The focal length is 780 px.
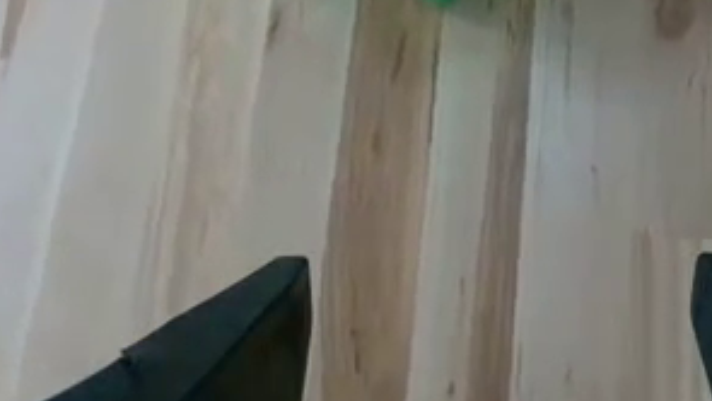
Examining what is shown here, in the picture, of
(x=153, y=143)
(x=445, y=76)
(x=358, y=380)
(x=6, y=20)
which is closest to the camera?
(x=358, y=380)

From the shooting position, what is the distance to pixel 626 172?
1.120ft

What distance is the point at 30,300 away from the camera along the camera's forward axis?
0.389m

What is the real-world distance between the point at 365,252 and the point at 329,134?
60 millimetres

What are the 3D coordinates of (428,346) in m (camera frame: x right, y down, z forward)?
(0.032, 0.063, 0.344)

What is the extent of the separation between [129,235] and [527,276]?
0.188 m

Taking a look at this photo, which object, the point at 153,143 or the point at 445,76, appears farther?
the point at 153,143

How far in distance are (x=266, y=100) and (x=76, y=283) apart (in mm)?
124

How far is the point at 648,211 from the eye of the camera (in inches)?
13.21

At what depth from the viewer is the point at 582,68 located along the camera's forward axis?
0.356m

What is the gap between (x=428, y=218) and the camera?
0.356 m

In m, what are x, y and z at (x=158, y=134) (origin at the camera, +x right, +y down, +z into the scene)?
(-0.096, -0.033, 0.394)

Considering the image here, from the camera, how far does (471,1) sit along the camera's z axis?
0.376 m

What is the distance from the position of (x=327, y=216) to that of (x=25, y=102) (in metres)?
0.171

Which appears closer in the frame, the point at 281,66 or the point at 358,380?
the point at 358,380

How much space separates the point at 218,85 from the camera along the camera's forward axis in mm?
394

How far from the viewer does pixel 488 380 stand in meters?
0.335

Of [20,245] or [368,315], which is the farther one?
[20,245]

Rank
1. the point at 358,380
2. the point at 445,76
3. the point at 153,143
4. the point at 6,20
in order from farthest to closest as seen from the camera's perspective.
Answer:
the point at 6,20 > the point at 153,143 > the point at 445,76 > the point at 358,380

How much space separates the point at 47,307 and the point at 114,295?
3.3 centimetres

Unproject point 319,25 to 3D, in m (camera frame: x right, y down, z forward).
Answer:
(-0.017, -0.087, 0.390)

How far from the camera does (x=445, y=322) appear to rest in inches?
13.55

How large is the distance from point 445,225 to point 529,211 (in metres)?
0.039
